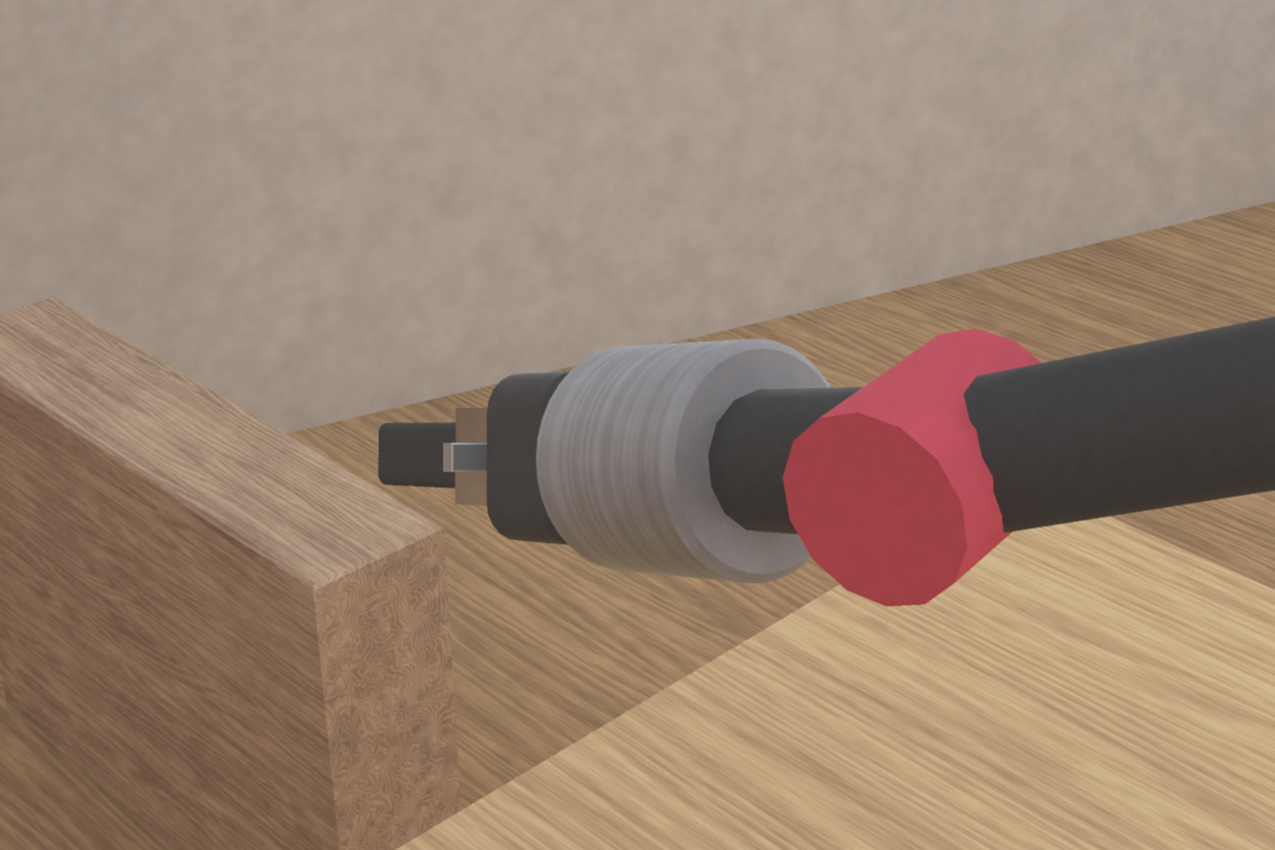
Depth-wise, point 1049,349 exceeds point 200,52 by 56 centimetres.
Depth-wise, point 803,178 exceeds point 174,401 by 122 centimetres.
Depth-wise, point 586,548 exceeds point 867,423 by 12 centimetres.
